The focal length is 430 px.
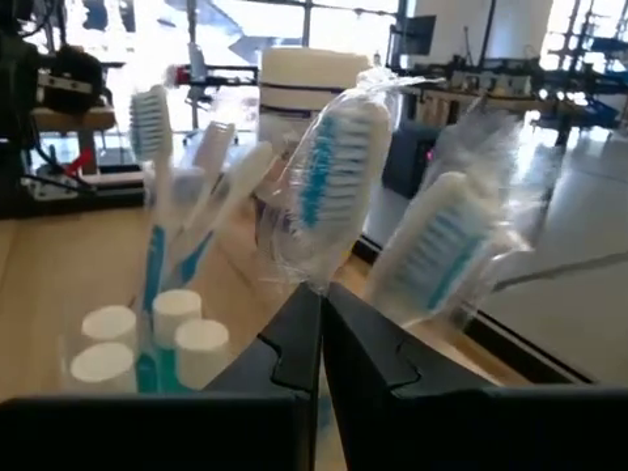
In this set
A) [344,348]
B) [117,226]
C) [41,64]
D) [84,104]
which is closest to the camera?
[344,348]

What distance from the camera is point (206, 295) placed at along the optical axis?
15.52 inches

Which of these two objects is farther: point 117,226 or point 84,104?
point 117,226

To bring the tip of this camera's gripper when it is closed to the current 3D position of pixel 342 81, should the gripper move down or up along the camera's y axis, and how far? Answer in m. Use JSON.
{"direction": "up", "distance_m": 0.153}

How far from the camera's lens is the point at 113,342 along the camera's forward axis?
0.557 feet

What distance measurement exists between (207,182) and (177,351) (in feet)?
0.296

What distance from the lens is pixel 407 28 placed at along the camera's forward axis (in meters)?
3.935

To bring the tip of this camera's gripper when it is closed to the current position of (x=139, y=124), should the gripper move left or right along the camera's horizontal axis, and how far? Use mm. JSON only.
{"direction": "left", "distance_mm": 80}

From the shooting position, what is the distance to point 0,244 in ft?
1.470

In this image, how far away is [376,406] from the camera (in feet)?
0.221

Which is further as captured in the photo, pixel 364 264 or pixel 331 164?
pixel 364 264

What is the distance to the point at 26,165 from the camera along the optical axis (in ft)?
1.692

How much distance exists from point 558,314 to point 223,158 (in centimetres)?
229.6

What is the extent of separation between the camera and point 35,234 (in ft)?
1.559

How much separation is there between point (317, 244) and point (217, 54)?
15.435 feet

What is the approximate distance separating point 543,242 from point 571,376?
2.953m

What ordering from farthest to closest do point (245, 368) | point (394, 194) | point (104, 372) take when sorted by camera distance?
point (394, 194), point (104, 372), point (245, 368)

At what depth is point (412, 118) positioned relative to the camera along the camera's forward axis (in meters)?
3.875

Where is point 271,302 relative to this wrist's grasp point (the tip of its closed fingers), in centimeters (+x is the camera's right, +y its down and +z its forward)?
(-4.3, 4.4, 28.0)

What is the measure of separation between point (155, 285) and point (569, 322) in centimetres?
228.1

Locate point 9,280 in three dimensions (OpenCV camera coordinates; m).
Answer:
(-0.289, 0.043, 0.384)

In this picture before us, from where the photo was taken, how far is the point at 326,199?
11.0 centimetres

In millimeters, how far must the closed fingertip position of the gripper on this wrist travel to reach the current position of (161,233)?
125

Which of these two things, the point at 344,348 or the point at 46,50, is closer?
the point at 344,348

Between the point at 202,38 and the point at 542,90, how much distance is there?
3.142 meters

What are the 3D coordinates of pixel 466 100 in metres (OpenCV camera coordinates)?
(1.155, -1.031, 3.292)

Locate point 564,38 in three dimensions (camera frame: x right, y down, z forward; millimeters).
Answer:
(2254, -1775, 3923)
